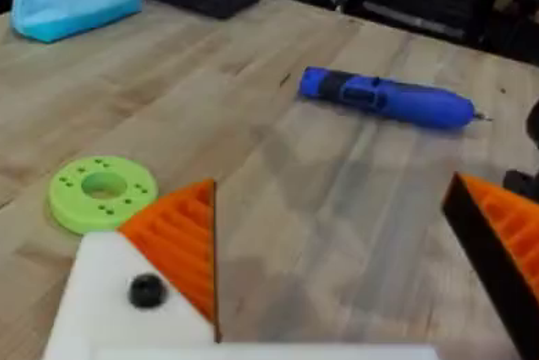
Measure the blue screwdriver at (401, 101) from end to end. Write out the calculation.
Actual size ≈ 23.7 cm
Edge pixels: (301, 81), (484, 118)
Size in the image = √((484 − 301)² + (118 − 81)²) = 187 px
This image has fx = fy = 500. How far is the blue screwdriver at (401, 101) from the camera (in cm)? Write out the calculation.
Depth = focal length × actual size ÷ size in the image = 500 × 23.7 ÷ 187 = 63.4 cm
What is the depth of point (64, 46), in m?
0.676
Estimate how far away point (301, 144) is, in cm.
54.5
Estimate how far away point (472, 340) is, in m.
0.359
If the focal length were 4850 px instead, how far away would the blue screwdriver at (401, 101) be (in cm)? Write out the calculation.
Depth = focal length × actual size ÷ size in the image = 4850 × 23.7 ÷ 187 = 614.7 cm
